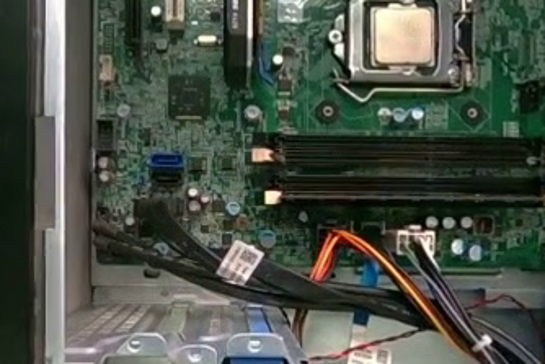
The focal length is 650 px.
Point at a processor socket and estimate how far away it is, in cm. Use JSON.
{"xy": [395, 41], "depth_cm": 32.6}
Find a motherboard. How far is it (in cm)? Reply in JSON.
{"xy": [333, 49], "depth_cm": 33.0}
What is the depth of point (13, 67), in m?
0.176
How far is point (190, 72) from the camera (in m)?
0.332
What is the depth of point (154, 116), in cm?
33.1
